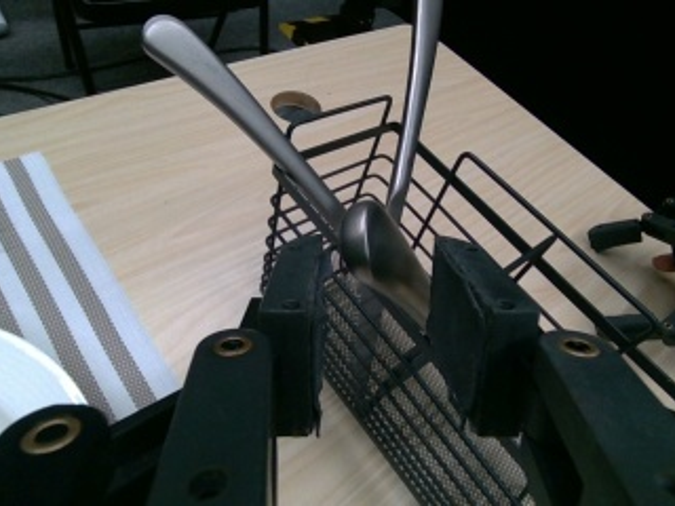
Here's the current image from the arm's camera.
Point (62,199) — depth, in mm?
around 330 millimetres

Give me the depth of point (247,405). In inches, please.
around 2.2 inches

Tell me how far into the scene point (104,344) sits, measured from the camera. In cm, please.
around 27.5 centimetres

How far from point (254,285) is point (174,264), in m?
around 0.057 metres

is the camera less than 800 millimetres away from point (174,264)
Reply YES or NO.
YES

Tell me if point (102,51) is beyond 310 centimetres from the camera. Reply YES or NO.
NO

